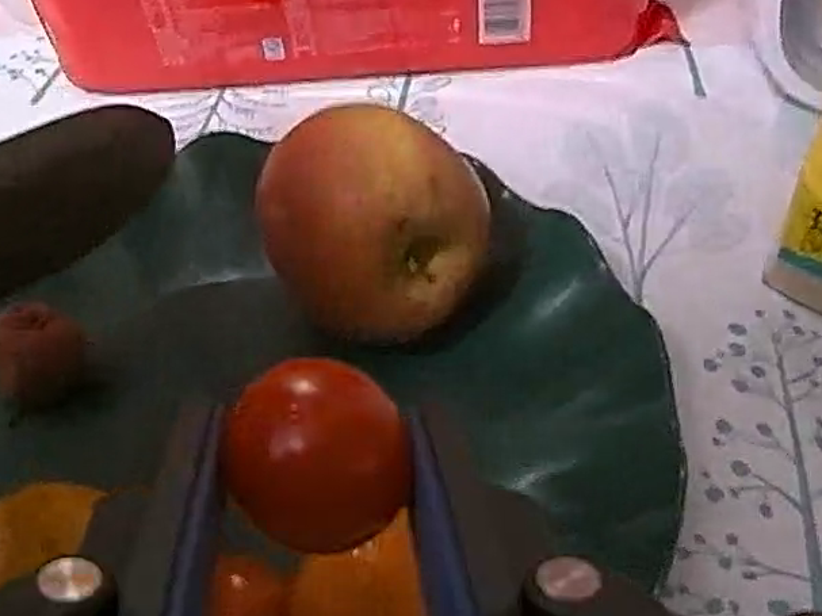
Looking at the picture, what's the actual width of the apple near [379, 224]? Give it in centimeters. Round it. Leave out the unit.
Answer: 6
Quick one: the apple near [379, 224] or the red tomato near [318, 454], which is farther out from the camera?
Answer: apple
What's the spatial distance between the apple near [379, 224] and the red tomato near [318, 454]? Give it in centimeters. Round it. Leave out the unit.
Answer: 11
